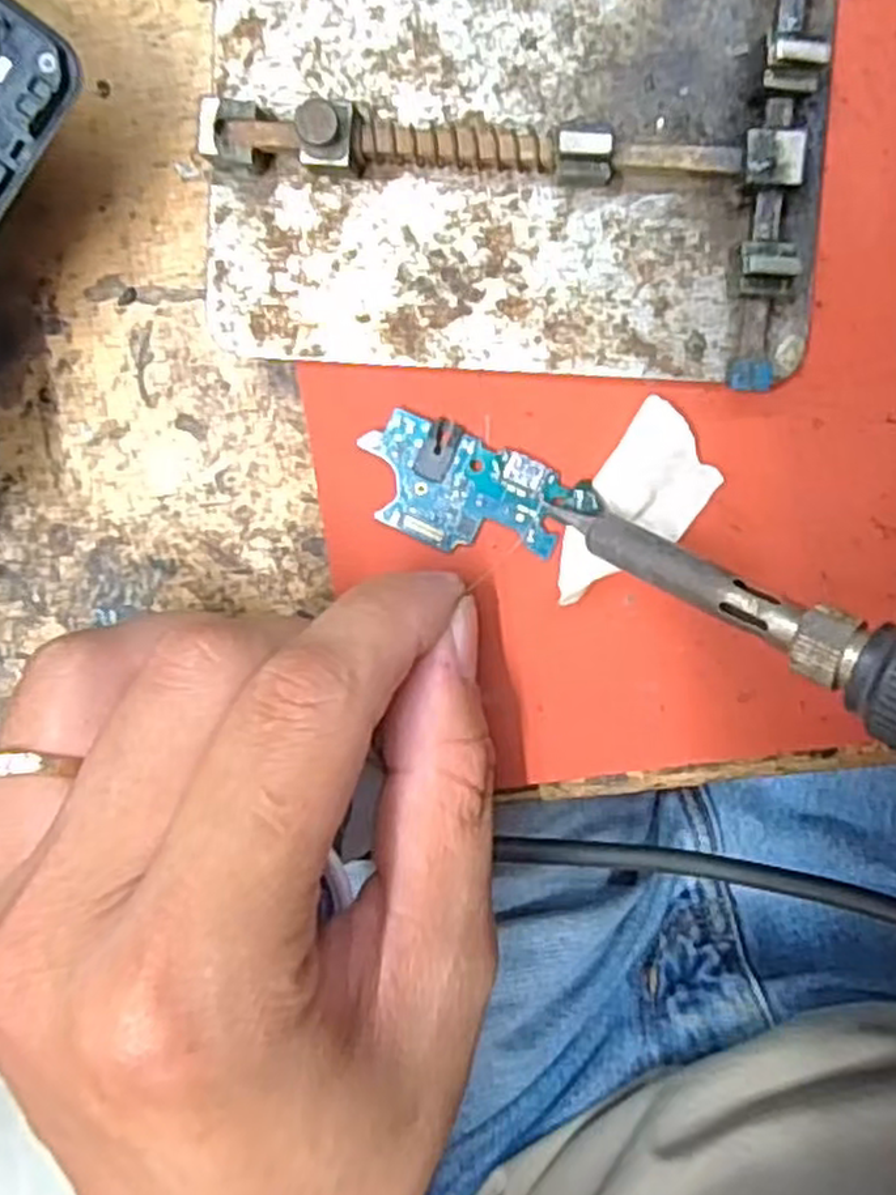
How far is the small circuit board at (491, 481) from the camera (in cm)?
18.6
